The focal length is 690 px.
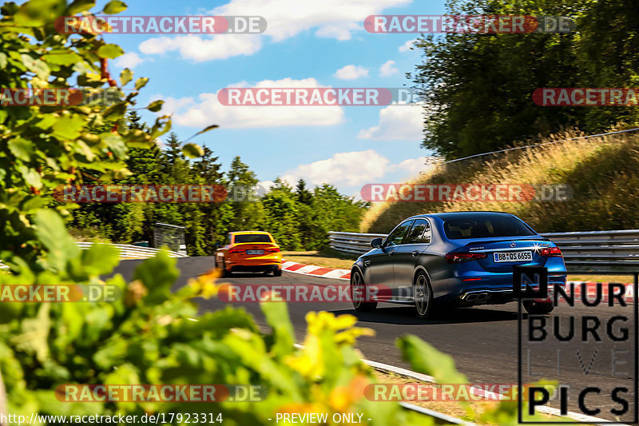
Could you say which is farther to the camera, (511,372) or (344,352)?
(511,372)

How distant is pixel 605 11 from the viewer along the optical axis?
24531mm

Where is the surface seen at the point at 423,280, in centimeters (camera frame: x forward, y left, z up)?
(1057, -160, -104)

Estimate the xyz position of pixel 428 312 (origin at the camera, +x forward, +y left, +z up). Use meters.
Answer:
(10.41, -1.65, -1.51)

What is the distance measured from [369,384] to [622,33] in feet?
85.6

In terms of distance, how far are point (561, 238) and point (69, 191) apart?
16.5 metres

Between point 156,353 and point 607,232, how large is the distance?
15.9 m

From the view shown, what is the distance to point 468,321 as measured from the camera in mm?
10242

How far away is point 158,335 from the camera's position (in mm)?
1668

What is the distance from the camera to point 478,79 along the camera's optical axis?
3378 cm

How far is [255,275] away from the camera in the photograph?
79.5ft

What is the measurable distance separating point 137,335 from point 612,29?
26281mm

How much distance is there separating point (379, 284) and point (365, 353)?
3940 mm

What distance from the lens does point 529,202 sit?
2370 cm

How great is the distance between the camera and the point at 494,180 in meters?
27.4

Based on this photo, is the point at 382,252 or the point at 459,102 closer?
the point at 382,252

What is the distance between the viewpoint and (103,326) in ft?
5.20

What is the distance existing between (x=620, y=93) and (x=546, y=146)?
3.26 m

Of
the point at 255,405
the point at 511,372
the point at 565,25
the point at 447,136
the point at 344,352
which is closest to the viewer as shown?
the point at 255,405

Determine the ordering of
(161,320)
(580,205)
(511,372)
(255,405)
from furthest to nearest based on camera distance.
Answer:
(580,205) → (511,372) → (161,320) → (255,405)

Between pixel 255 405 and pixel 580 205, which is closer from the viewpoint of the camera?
pixel 255 405

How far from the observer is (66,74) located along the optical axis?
2600 millimetres

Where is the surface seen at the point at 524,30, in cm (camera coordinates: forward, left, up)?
(3184, -949, 843)
